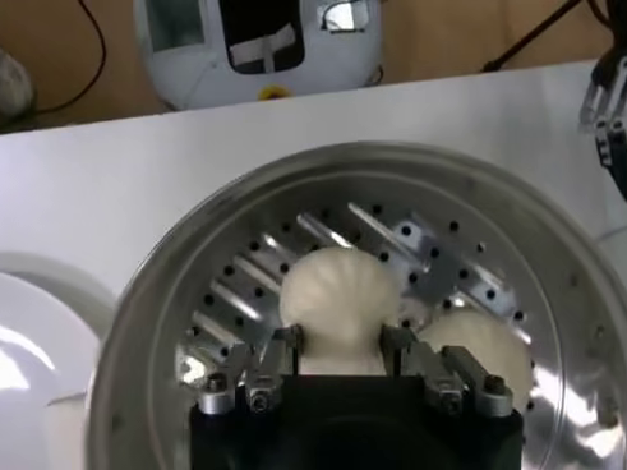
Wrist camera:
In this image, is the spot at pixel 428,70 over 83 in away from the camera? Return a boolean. false
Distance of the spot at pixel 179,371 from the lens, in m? 0.281
